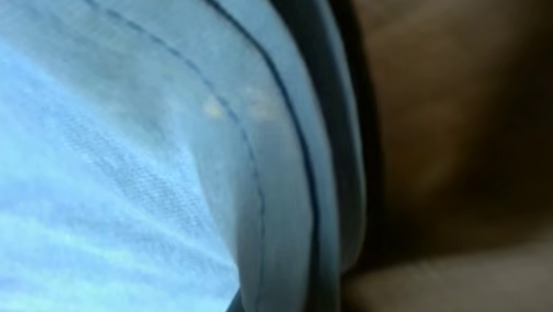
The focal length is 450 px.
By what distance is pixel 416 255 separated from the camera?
82 millimetres

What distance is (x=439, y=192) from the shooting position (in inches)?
2.84

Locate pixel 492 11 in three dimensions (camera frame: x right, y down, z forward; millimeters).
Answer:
(26, -17, 53)

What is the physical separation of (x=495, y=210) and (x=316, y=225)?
1.19 inches

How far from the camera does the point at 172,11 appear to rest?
7.4cm

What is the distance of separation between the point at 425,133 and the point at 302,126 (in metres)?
0.020

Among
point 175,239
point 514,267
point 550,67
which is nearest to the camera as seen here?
point 550,67

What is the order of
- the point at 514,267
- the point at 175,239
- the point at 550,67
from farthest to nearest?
the point at 175,239 → the point at 514,267 → the point at 550,67

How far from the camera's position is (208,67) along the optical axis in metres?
0.076

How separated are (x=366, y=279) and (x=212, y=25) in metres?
0.057

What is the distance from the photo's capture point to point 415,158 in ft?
0.231

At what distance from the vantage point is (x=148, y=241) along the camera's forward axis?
4.22 inches

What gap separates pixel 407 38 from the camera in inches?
2.33

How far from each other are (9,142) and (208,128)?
0.188 feet

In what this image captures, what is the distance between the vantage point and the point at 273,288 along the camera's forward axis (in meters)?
0.085

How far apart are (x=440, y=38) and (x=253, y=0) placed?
0.090 feet

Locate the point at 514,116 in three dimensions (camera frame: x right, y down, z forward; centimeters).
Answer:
(3.2, -0.5, 6.0)

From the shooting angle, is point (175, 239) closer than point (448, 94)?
No

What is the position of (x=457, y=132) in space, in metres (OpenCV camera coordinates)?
(0.026, -0.003, 0.065)

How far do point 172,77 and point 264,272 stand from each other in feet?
0.132

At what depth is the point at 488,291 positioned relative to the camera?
0.080 m

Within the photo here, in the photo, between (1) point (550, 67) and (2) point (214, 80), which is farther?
(2) point (214, 80)
